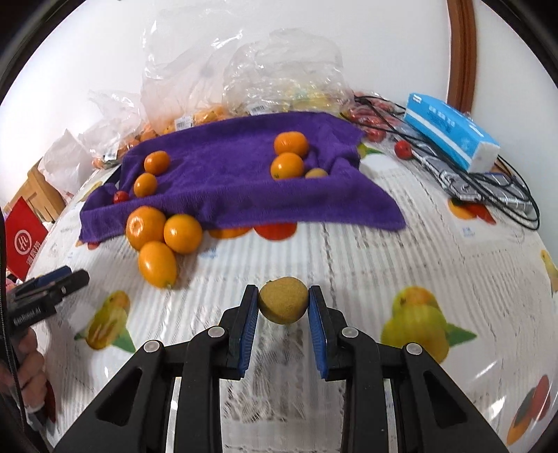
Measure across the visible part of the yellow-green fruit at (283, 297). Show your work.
Real size: about 2.5 cm
Opposite edges: (283, 277), (283, 324)
Apparent size = 324 - 277 = 47 px
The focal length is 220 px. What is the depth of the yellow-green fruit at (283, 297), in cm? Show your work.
Distance from the camera = focal length * real size / apparent size = 220 * 2.5 / 47 = 11.7 cm
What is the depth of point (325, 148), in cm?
21.5
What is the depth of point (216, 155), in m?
0.285
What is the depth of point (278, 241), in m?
0.176
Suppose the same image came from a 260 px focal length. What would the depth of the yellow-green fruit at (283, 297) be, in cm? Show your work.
Distance from the camera = focal length * real size / apparent size = 260 * 2.5 / 47 = 13.8 cm
